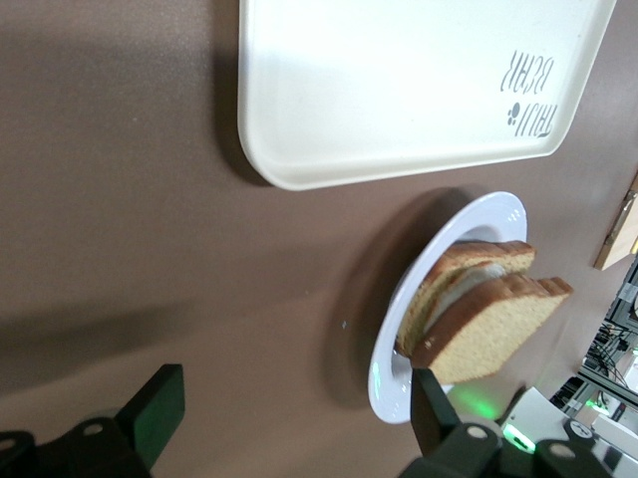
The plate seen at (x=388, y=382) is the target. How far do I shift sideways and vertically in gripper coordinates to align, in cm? Right: 6.2 centimetres, down: 6.0 centimetres.
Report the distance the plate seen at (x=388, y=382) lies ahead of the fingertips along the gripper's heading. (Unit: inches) 5.3 inches.
